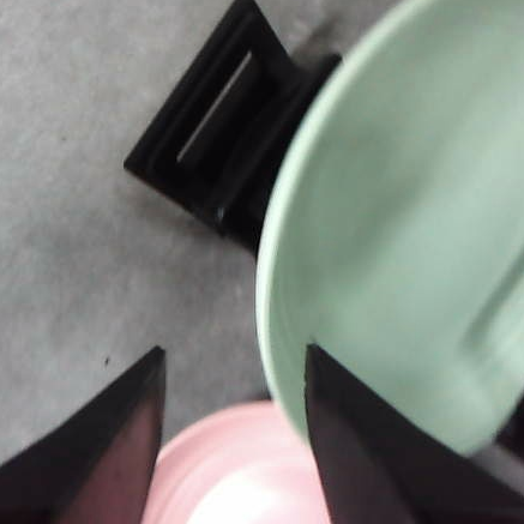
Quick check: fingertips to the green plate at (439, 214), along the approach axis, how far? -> 10.4 centimetres.
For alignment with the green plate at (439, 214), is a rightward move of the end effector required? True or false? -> True.
